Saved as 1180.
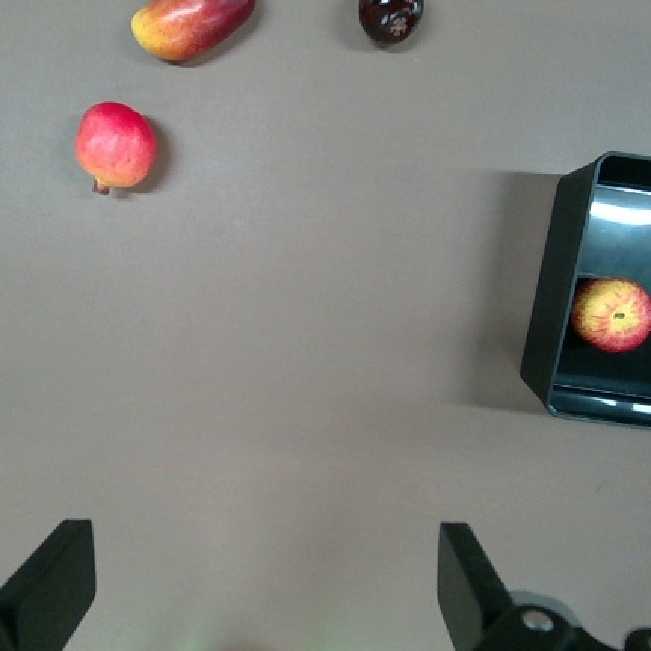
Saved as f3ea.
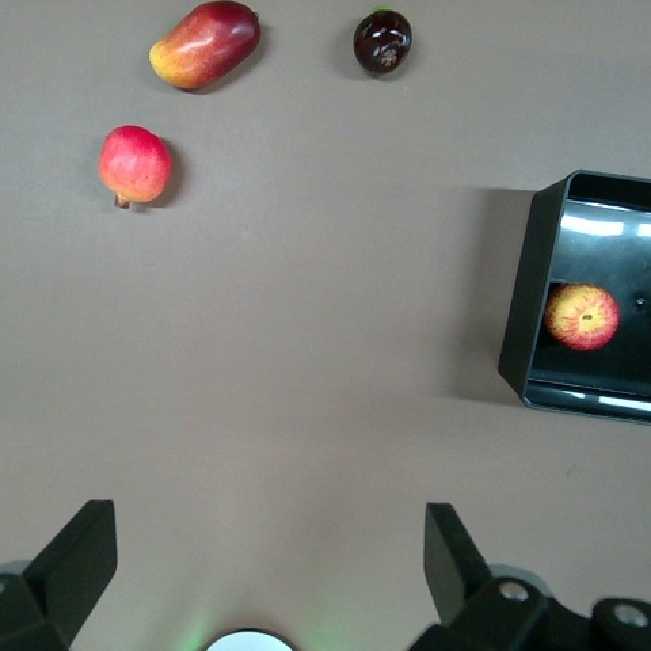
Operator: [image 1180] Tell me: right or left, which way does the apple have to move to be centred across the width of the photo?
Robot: left
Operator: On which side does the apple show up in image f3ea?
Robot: right
